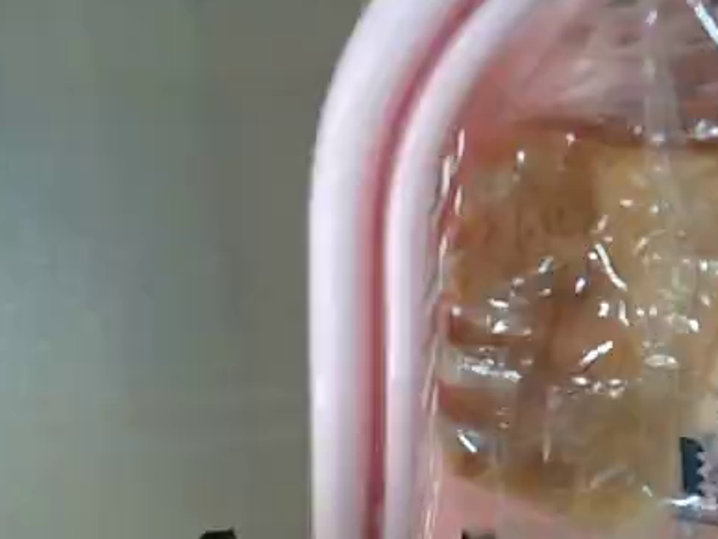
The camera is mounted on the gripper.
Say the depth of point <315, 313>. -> 0.097 m from the camera.
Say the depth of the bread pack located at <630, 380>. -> 0.221 m from the camera.
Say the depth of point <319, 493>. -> 0.105 m from the camera.
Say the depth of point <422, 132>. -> 0.089 m from the camera.
